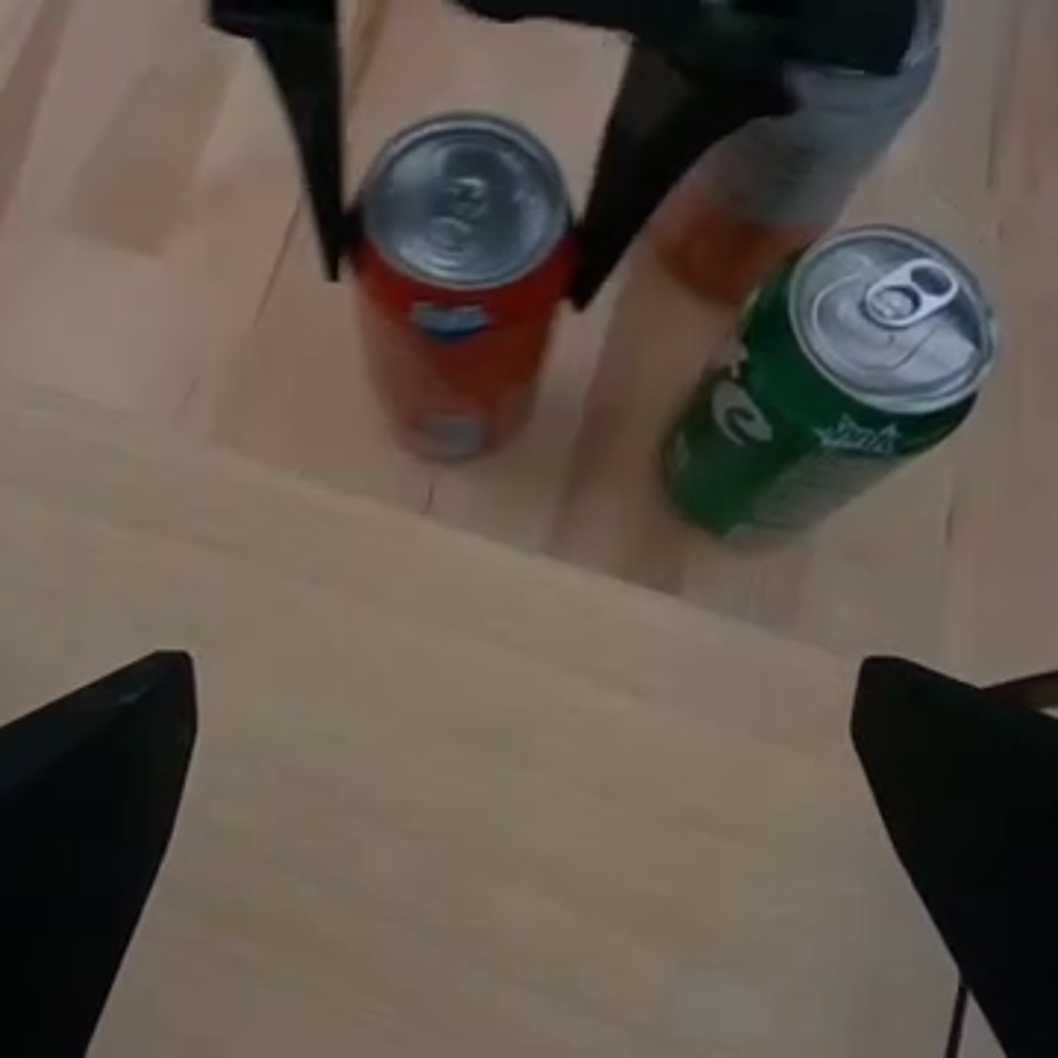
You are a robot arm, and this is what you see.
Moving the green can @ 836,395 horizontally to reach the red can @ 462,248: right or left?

left

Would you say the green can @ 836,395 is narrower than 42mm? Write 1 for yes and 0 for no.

0

